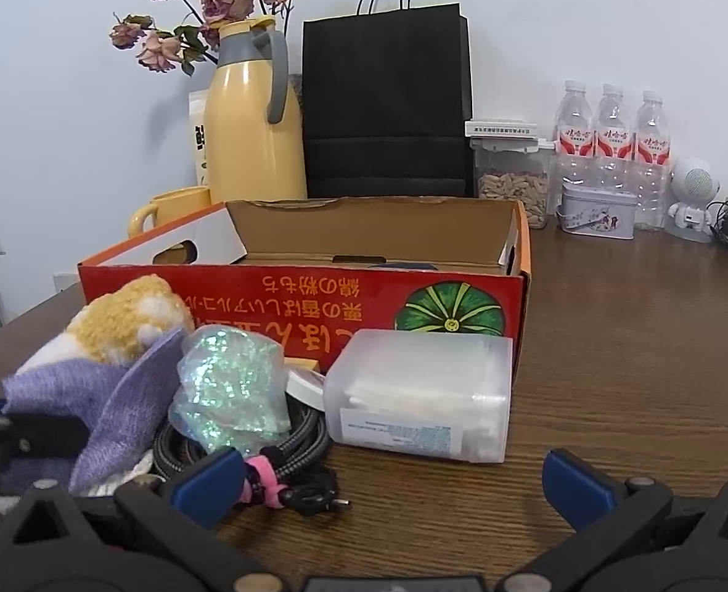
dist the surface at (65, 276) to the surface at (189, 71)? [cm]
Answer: About 86.5 cm
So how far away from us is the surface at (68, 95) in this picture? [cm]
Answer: About 95.2 cm
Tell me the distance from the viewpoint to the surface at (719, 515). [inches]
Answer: About 2.3 in
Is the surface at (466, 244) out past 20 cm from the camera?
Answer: Yes
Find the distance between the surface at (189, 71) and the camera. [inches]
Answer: About 25.6 in
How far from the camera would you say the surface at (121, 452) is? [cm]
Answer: About 18.0 cm
